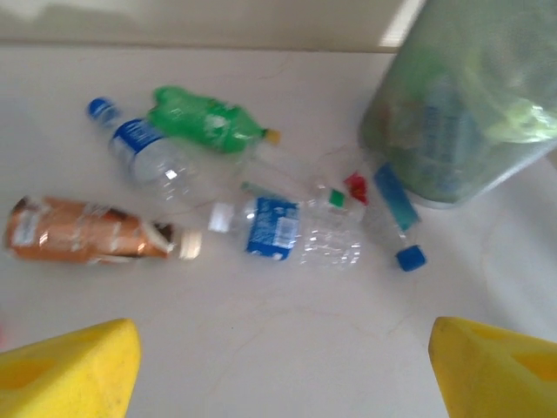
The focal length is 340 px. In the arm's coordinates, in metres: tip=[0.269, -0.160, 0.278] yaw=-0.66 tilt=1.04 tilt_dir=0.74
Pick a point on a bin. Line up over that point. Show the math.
Bin: at (471, 112)
Where the gripper would land: (206, 400)
Gap right in the picture ≈ 0.230 m
Gap up in the picture ≈ 0.253 m
Picture right, in the arm's axes = (cos(yaw), sin(yaw)) = (cos(-0.66), sin(-0.66)) = (0.790, -0.613)
Picture up, in the arm's axes = (-sin(yaw), cos(yaw)) = (0.613, 0.790)
Move = gap right × picture right + gap up × picture up = 0.230 × (0.790, -0.613) + 0.253 × (0.613, 0.790) = (0.337, 0.059) m
Goal = tip + move = (0.269, -0.160) + (0.337, 0.059) = (0.606, -0.101) m
Length of the move = √(0.337² + 0.059²) = 0.342 m
Lined up before the move (within 0.02 m)? 0.342 ≥ 0.02, so no
